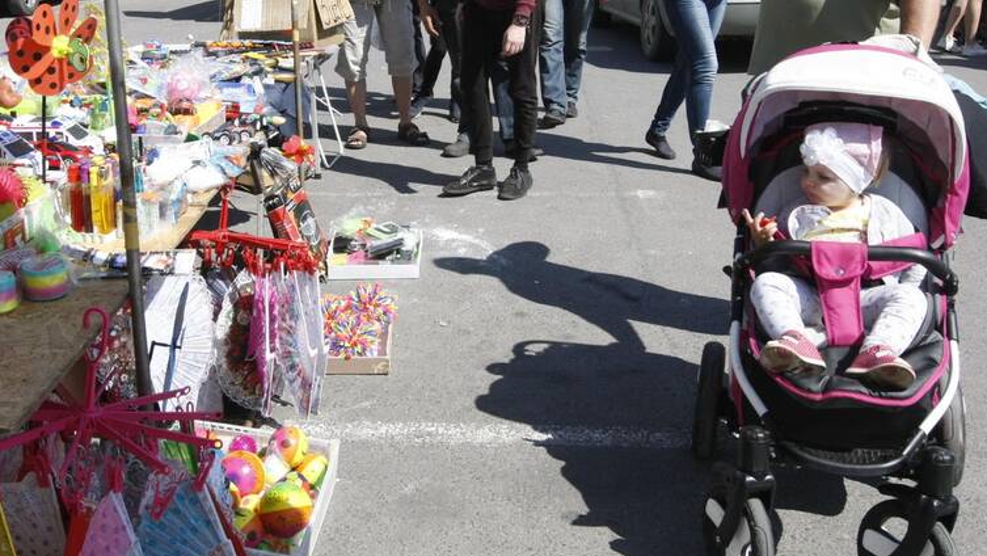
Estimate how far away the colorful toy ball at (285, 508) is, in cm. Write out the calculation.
Endpoints: (285, 478), (285, 539)
Actual span: about 17.2 cm
Apparent span = 539 - 478 = 61 px
Focal length: about 1070 px
Distance = focal length * actual span / apparent span = 1070 * 17.2 / 61 = 301.7 cm
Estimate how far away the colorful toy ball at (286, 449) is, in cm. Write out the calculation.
Endpoints: (275, 430), (305, 456)
Actual span: about 12.3 cm
Apparent span = sqrt((305 - 275)^2 + (456 - 430)^2) = 40 px
Distance = focal length * actual span / apparent span = 1070 * 12.3 / 40 = 329.0 cm
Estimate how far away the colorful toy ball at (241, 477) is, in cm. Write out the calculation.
Endpoints: (241, 449), (241, 498)
Actual span: about 14.0 cm
Apparent span = 498 - 449 = 49 px
Distance = focal length * actual span / apparent span = 1070 * 14.0 / 49 = 305.7 cm
